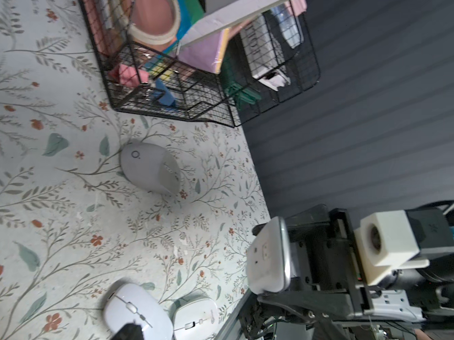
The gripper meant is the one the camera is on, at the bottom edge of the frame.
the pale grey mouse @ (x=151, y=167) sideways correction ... Left by 10.7 cm
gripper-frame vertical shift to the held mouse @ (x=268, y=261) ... Down by 4.4 cm
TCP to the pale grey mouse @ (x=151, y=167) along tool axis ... 26.1 cm
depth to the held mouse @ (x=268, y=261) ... 19.9 cm
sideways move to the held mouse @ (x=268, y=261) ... Right by 3.7 cm
